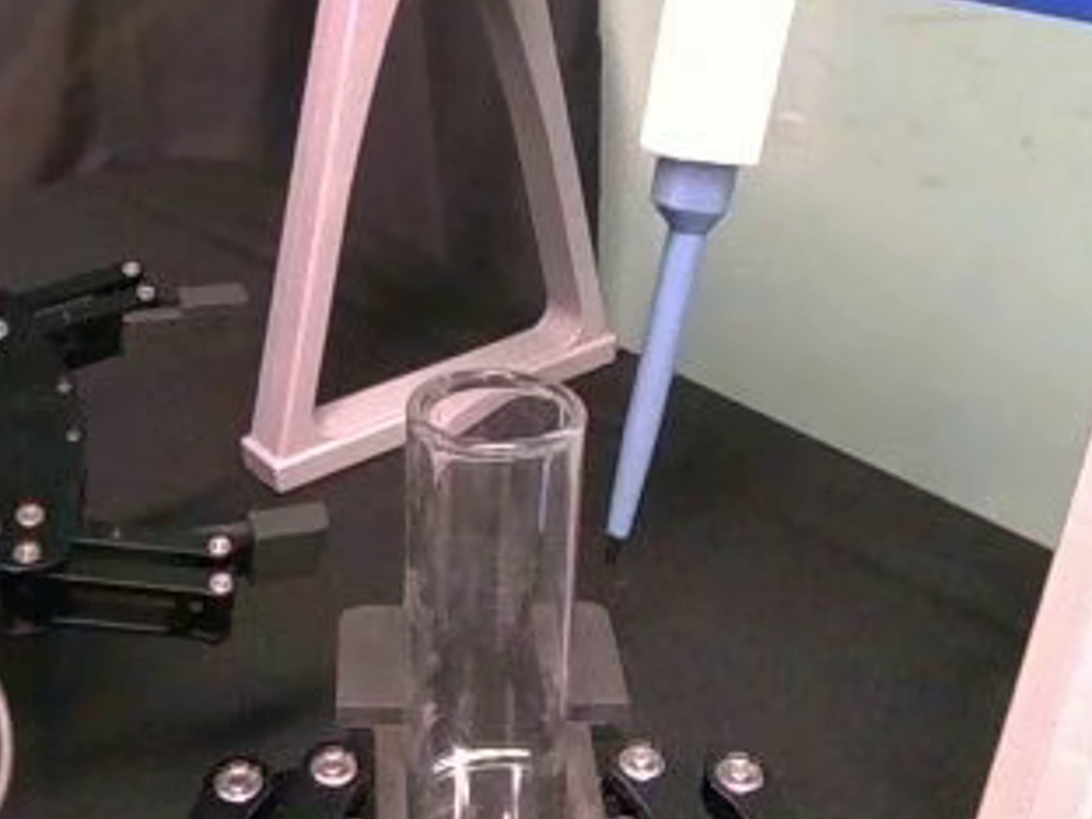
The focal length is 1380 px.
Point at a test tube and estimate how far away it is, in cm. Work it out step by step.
Location: (491, 453)
Opposite edges: (406, 648), (564, 651)
Span in pixels = √((564 - 406)² + (651 - 648)²) = 158 px
Physical span ≈ 1.6 cm
Distance from the camera = focal length × physical span / span in pixels = 1380 × 1.6 / 158 = 14.0 cm
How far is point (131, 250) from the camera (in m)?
0.71
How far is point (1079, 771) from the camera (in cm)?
27.0
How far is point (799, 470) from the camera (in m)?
0.50
